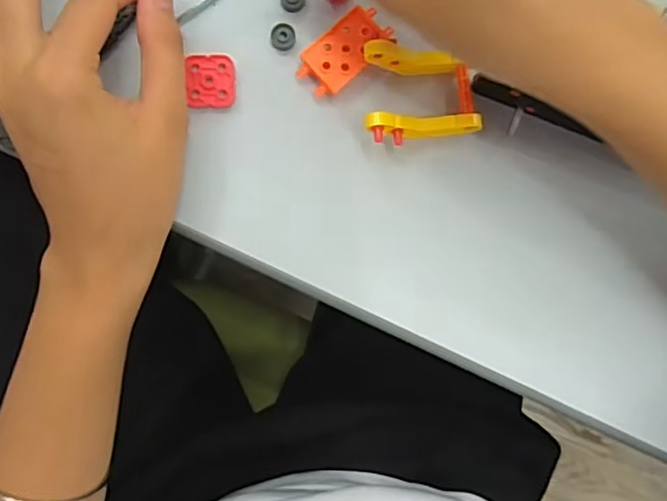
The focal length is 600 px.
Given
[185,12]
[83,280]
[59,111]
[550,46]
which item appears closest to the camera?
[550,46]

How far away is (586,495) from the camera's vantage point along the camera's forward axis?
960 mm

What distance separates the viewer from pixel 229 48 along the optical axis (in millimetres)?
293

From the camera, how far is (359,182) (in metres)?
0.299

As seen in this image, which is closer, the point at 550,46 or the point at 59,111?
the point at 550,46

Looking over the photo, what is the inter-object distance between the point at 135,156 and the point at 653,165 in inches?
7.95

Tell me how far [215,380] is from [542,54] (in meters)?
0.370

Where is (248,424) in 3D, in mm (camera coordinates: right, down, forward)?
(-65, 132, 472)

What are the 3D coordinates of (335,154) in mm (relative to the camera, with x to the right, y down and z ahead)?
(1, -49, 298)

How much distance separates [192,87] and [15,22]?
8.2 cm

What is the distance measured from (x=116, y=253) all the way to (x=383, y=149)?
134 millimetres

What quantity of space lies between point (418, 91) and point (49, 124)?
0.169 m

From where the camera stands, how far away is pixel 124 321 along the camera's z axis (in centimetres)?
28.8

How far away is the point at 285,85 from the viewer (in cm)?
29.5

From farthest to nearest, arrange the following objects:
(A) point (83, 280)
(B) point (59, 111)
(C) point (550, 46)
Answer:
(A) point (83, 280) > (B) point (59, 111) > (C) point (550, 46)

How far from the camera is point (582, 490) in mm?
961

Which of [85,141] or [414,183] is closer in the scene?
[85,141]

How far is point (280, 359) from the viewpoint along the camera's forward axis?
1.928 ft

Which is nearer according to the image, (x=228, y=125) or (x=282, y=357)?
(x=228, y=125)

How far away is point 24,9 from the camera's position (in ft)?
0.763

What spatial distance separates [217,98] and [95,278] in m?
0.102

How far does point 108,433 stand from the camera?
1.060ft

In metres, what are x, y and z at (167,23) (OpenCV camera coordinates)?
(-0.073, -0.100, 0.257)
